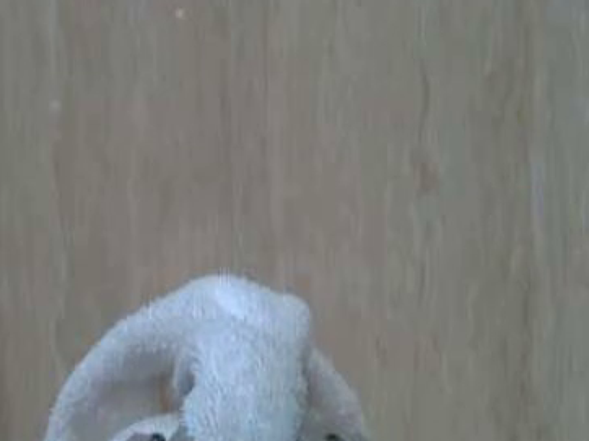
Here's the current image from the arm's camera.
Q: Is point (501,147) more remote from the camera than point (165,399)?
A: yes
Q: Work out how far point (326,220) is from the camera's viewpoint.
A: 33.0 cm
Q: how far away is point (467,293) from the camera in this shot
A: 34.9 cm
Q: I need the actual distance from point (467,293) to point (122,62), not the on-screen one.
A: 23.7 cm
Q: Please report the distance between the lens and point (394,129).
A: 33.5 cm
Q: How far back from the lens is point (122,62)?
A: 30.3 cm
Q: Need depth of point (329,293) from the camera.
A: 33.3 cm
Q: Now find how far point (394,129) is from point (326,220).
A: 5.8 cm
